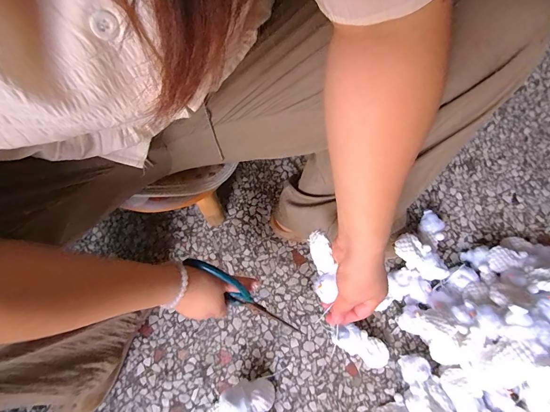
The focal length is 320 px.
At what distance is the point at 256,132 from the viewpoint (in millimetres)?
350

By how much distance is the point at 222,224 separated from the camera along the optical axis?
0.606m

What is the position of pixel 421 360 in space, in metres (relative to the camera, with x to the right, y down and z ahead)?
(0.217, 0.230, 0.469)

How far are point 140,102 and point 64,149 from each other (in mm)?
120

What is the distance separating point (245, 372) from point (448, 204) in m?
0.466

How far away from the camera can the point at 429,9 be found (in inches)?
8.17

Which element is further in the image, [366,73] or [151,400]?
[151,400]

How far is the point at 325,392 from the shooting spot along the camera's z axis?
49.6cm

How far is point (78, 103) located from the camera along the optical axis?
0.528ft

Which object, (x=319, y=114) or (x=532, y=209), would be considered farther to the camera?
(x=532, y=209)

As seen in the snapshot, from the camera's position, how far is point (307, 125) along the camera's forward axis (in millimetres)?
339

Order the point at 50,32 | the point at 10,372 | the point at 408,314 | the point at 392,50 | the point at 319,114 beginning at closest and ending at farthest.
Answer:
the point at 50,32 → the point at 392,50 → the point at 319,114 → the point at 10,372 → the point at 408,314

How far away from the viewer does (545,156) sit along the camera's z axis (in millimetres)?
613

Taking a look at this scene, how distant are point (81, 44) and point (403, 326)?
21.10 inches

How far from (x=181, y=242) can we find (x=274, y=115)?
0.357 meters

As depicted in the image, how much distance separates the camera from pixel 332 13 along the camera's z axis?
0.226 m

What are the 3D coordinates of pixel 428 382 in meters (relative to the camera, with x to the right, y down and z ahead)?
(0.222, 0.256, 0.460)

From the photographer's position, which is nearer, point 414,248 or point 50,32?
point 50,32

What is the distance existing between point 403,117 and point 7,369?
1.652ft

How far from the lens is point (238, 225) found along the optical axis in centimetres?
60.4

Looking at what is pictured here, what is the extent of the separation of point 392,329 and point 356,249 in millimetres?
286

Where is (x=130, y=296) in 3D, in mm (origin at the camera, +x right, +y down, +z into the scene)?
(-143, 90, 314)

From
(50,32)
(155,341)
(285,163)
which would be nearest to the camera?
(50,32)
